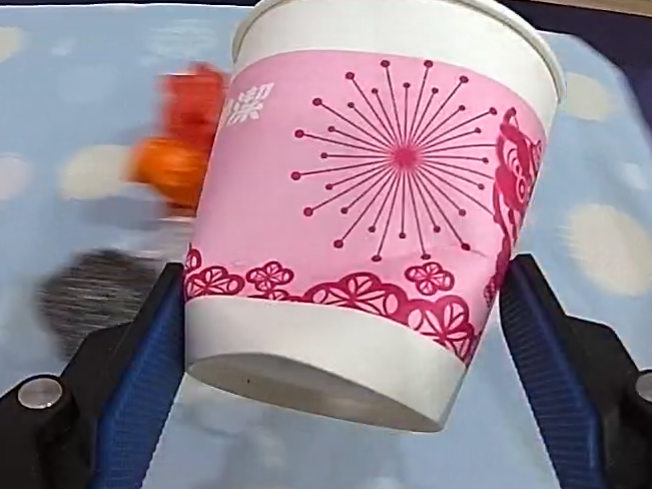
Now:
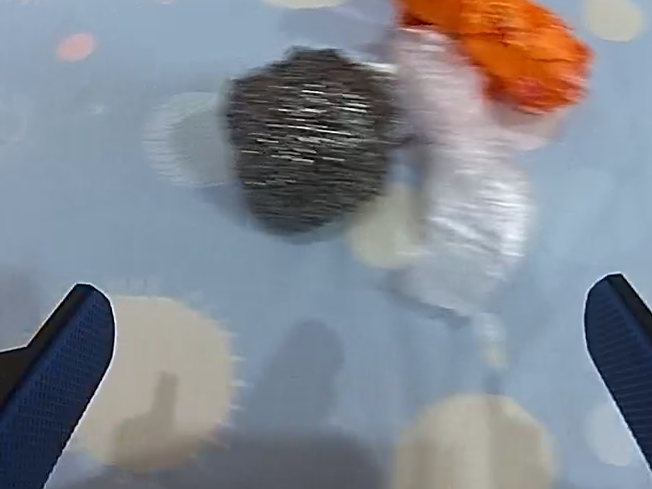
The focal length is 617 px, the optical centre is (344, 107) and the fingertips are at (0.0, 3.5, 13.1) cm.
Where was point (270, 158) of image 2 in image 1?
[76, 342]
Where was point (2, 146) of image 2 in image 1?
out of view
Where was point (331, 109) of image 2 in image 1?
[110, 303]
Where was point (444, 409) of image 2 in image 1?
out of view
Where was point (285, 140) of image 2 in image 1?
[83, 329]
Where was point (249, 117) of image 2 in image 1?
[56, 314]
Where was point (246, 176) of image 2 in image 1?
[63, 355]
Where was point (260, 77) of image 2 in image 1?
[58, 283]
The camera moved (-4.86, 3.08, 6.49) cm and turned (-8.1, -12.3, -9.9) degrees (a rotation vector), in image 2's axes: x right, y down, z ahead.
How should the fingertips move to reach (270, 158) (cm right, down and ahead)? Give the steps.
In image 1: (76, 342)
Lens distortion: too large to triangulate
Estimated depth ≈ 18.8 cm
Right of the camera = (x - centre x) * depth / focal length = (270 - 344) * 18.8 / 617 = -2.3 cm
Down from the camera = (y - centre y) * depth / focal length = (158 - 107) * 18.8 / 617 = 1.6 cm
From the fingertips = (right, down, depth) - fingertips = (-2.3, 1.6, 18.8) - (0.0, 3.5, 13.1) = (-2.3, -1.9, 5.7) cm
Between the fingers? no
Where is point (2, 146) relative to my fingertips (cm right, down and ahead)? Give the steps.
In image 1: out of view, so can't triangulate
Estimated depth ≈ 23.2 cm
Right of the camera ≈ -14.5 cm
Down from the camera ≈ 1.7 cm
From the fingertips = (right, down, depth) - fingertips = (-14.5, 1.7, 23.2) - (0.0, 3.5, 13.1) = (-14.5, -1.8, 10.1) cm
Between the fingers? no
